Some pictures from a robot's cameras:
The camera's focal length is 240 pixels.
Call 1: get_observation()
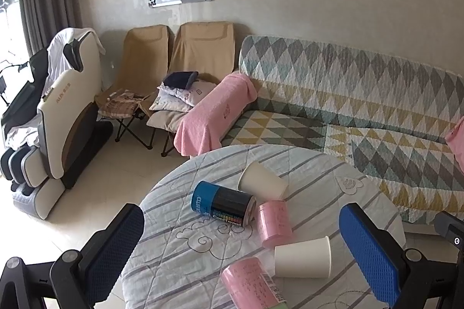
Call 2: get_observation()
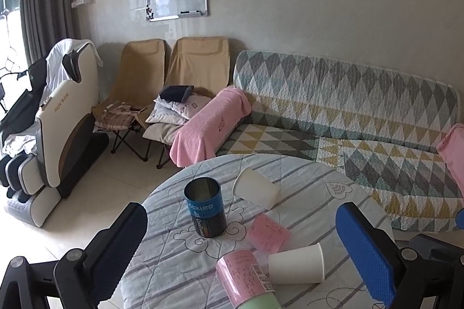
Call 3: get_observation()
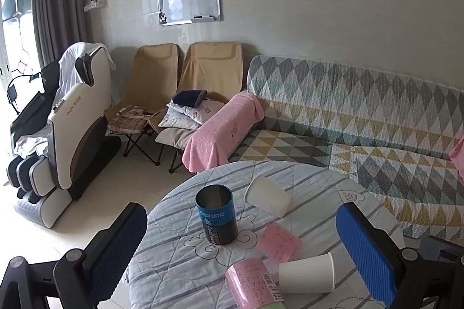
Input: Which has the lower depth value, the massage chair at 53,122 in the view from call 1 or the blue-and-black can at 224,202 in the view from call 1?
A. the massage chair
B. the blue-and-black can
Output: B. the blue-and-black can
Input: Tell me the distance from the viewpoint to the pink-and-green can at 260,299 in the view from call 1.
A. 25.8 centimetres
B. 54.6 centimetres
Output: A. 25.8 centimetres
